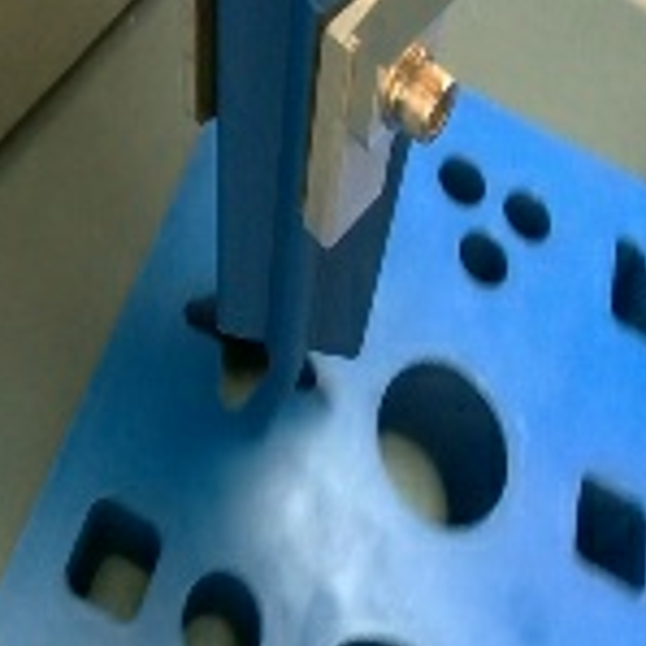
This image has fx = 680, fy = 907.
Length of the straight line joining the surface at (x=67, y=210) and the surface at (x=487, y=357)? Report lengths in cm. 17.5 cm
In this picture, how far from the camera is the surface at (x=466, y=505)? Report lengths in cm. 25.2 cm
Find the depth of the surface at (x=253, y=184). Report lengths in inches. 6.3 in
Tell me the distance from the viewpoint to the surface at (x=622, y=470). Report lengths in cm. 23.6 cm
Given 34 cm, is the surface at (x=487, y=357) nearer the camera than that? yes
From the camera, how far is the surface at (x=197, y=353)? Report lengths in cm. 21.5 cm
